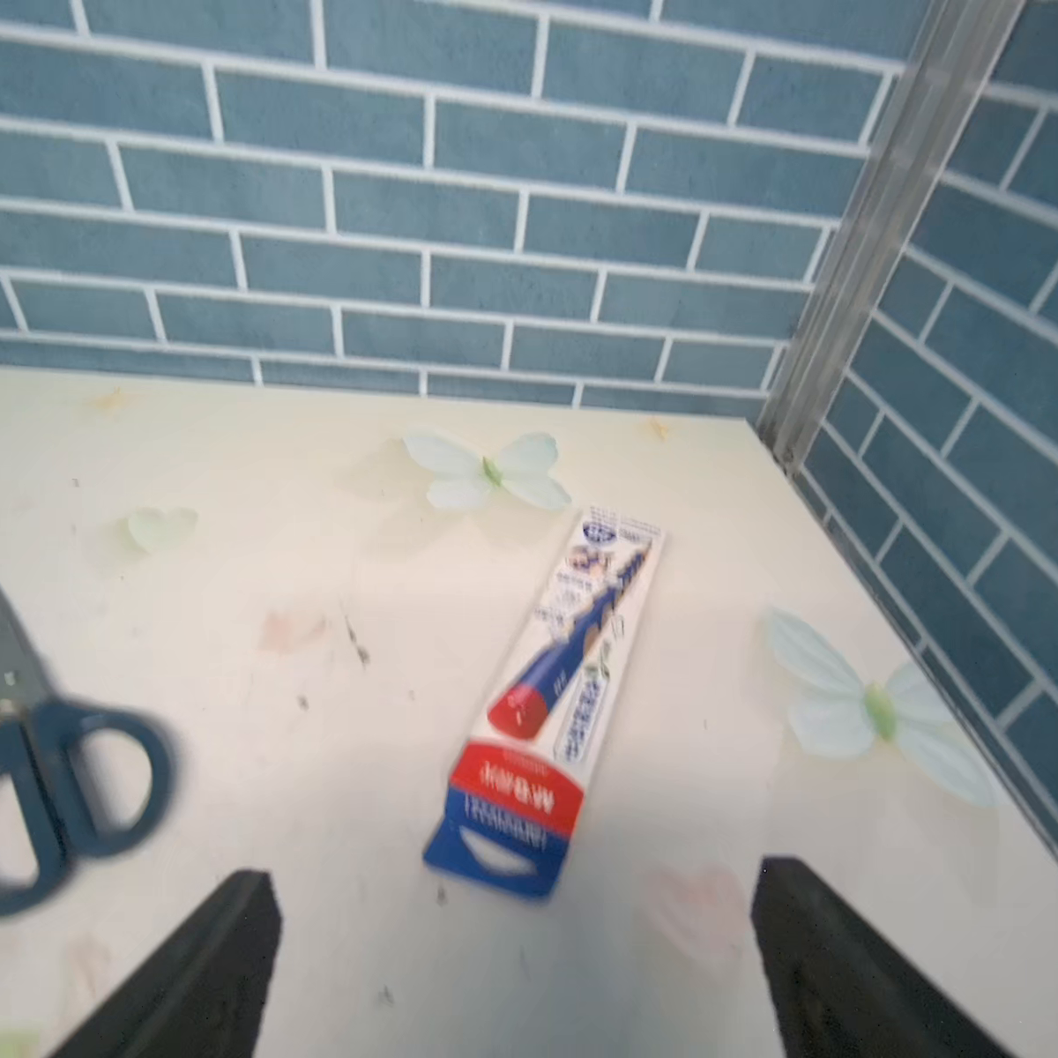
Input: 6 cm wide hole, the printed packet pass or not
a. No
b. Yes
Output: b. Yes
